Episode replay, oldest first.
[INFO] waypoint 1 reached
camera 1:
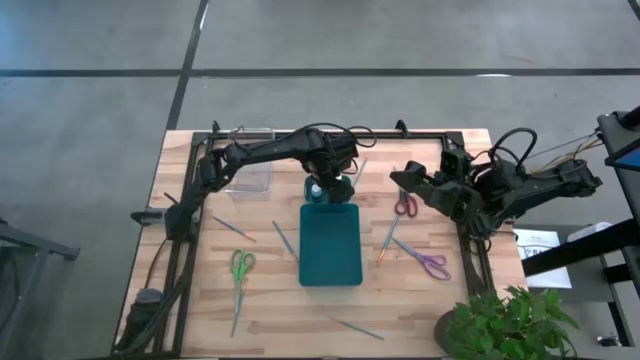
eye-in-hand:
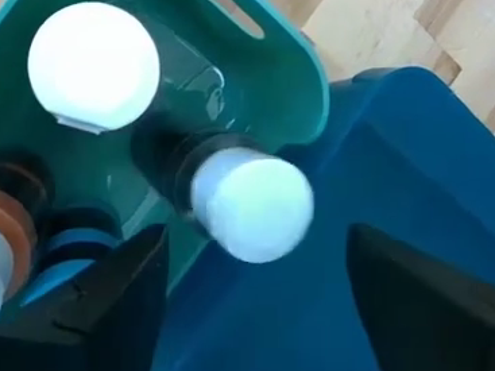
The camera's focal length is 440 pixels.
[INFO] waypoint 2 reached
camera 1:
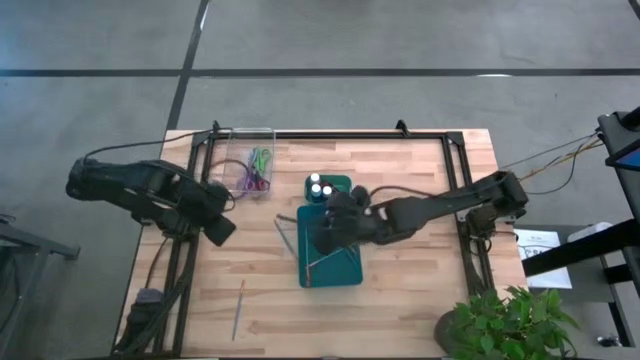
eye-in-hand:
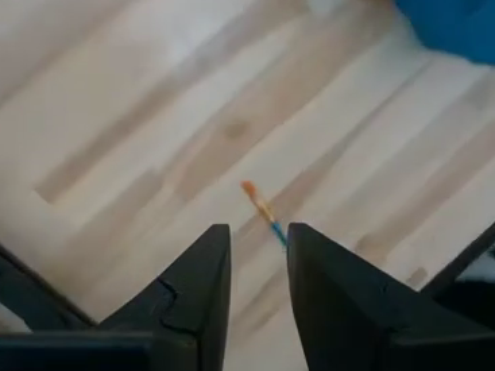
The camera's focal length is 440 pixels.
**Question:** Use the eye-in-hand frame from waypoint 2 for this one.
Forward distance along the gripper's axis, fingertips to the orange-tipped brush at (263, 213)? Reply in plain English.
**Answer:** 23.0 cm.

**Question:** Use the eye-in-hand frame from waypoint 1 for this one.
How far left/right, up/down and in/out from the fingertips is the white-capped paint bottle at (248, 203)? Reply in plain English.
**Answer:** 0.3 cm to the left, 1.1 cm up and 0.2 cm back in the hand's frame.

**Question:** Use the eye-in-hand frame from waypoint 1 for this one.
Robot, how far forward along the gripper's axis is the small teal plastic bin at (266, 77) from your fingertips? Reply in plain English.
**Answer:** The small teal plastic bin at (266, 77) is 8.4 cm ahead.

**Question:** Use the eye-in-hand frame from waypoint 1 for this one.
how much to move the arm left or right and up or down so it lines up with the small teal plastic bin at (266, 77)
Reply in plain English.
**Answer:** 0.8 cm to the right and 2.7 cm up, then it's aligned.

